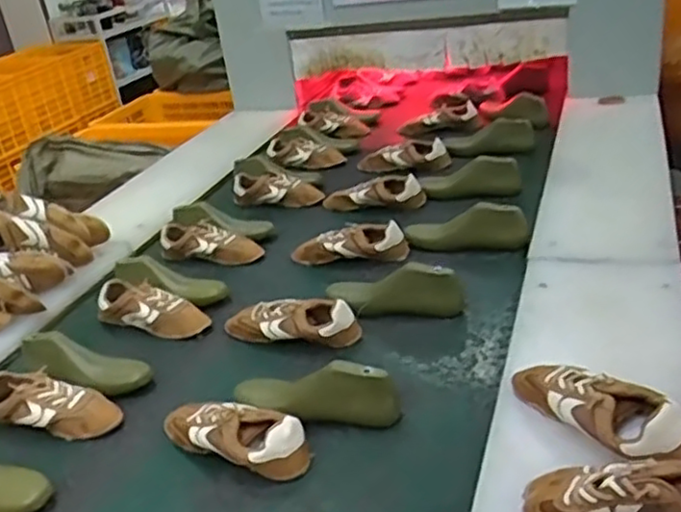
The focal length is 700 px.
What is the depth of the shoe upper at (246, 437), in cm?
94.1
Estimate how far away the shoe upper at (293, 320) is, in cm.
118.3
